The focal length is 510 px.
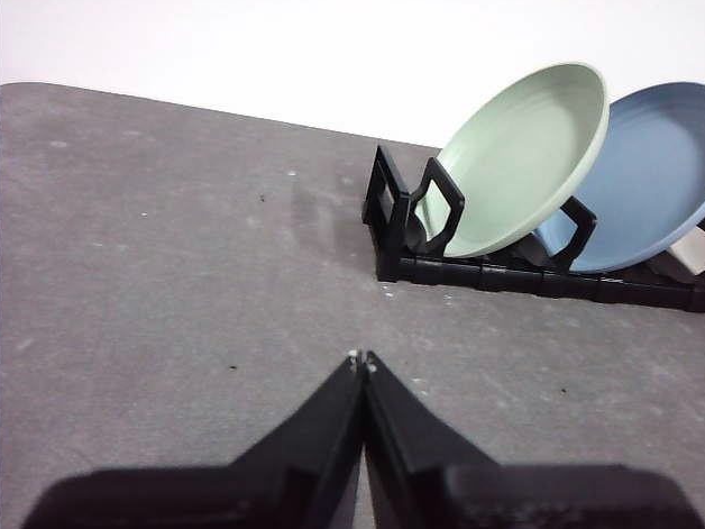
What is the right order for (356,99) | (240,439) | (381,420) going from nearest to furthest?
(381,420)
(240,439)
(356,99)

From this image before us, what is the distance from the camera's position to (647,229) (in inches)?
16.95

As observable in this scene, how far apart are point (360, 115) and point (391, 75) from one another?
0.233 feet

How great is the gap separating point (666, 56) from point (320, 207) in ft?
1.96

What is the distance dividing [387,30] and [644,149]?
15.25 inches

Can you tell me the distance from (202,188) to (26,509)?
34.4 centimetres

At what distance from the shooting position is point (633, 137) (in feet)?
1.62

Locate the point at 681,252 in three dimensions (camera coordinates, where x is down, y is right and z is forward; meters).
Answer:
(-0.013, 0.339, 0.521)

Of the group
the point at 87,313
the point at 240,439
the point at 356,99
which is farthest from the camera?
the point at 356,99

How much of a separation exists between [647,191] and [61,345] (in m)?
0.47

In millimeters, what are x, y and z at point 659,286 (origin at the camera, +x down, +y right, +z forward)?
(21, 285, 471)

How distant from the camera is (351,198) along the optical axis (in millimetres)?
563

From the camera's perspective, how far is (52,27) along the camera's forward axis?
666 millimetres

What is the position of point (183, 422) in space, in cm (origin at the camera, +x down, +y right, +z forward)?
(8.3, -8.8, 26.9)

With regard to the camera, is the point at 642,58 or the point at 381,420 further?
the point at 642,58

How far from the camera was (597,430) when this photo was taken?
32.1 centimetres

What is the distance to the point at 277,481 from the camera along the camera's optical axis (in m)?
0.06

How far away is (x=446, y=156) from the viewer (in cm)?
53.1

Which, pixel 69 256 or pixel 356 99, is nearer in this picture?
pixel 69 256

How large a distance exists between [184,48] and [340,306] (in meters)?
0.50

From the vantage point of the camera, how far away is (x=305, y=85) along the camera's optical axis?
2.422 ft

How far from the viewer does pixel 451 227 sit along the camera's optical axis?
1.401ft

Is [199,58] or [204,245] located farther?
[199,58]
